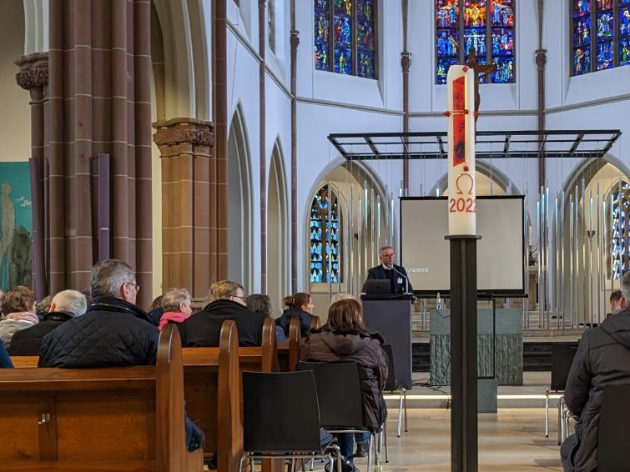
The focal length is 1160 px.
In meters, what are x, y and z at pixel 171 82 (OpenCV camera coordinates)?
(-1.87, -2.00, 15.46)

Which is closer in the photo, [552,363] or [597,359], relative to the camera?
[597,359]

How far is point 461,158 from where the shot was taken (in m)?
3.07

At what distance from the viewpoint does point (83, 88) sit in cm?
1066

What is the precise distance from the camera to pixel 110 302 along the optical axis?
513cm

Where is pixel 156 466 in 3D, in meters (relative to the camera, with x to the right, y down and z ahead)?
(-0.61, 0.90, 4.56)

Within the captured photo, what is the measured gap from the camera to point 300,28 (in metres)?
23.4

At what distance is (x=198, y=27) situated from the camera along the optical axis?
1541 cm

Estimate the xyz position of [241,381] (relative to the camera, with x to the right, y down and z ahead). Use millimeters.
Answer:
(-375, 750, 6003)

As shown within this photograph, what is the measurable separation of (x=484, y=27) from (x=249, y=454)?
2074 cm

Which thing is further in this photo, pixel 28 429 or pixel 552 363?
pixel 552 363

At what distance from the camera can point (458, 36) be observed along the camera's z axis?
2523 cm

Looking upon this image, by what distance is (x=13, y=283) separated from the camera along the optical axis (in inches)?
669

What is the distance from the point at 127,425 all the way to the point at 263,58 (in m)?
15.8

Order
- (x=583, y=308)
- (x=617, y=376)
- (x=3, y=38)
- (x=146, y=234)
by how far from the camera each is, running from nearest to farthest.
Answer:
(x=617, y=376), (x=146, y=234), (x=3, y=38), (x=583, y=308)

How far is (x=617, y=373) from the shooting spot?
477 centimetres

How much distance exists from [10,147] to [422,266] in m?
6.97

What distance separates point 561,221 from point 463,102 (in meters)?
16.4

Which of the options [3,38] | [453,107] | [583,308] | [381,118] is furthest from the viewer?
[381,118]

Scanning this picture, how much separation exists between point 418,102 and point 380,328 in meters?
14.3

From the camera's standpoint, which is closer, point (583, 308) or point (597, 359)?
point (597, 359)

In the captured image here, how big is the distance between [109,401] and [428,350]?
42.5 feet

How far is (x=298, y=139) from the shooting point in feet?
76.4
